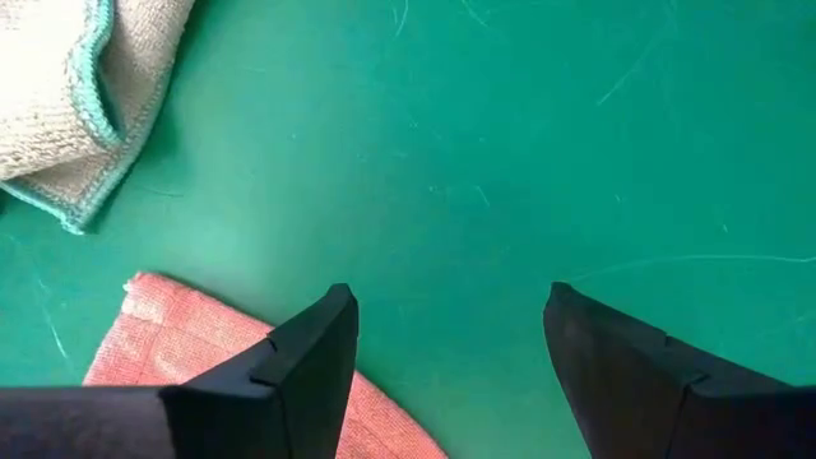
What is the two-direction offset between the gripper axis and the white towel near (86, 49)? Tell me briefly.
It's 106 mm left and 66 mm up.

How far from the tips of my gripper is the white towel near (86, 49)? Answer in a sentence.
Distance from the claw tips to the white towel is estimated at 130 mm.

